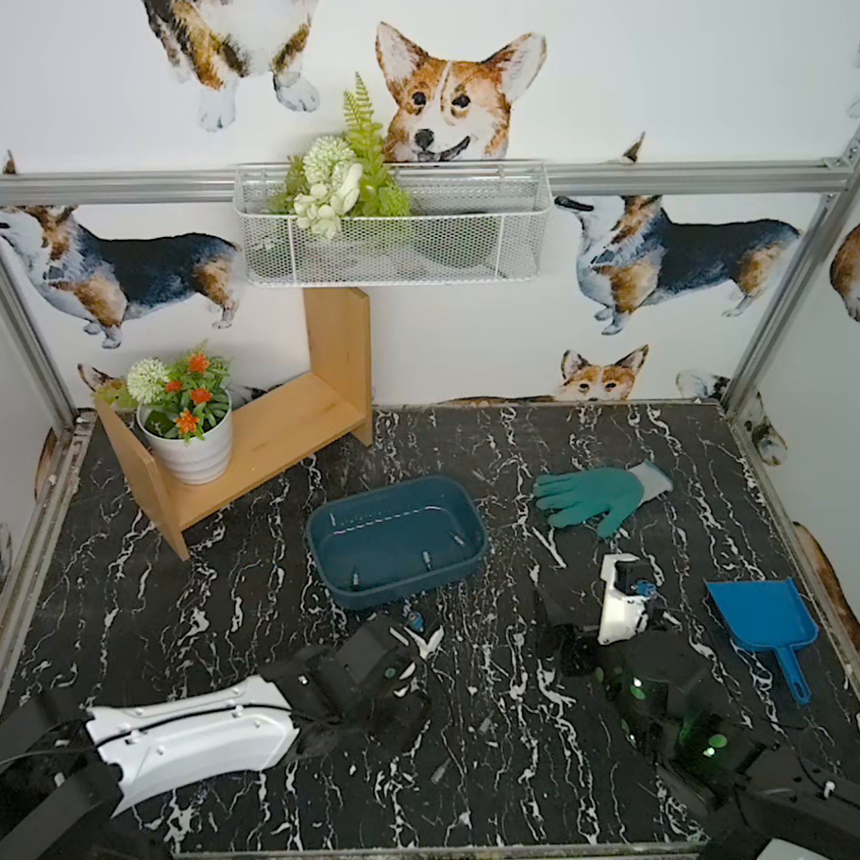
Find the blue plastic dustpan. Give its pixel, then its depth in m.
(771, 613), 0.974 m
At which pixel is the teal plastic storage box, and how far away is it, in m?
(369, 544), 1.076 m
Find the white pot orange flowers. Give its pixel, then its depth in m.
(184, 414), 0.943 m
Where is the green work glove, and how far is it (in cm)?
(615, 495), 110.4 cm
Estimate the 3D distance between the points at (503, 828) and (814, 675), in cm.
46.4
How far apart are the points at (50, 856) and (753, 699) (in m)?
0.84
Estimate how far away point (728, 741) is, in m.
0.63
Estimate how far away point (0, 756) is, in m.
0.46
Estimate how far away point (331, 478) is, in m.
1.15
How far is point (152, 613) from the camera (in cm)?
99.7
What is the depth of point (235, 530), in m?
1.09
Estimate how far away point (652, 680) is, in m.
0.62
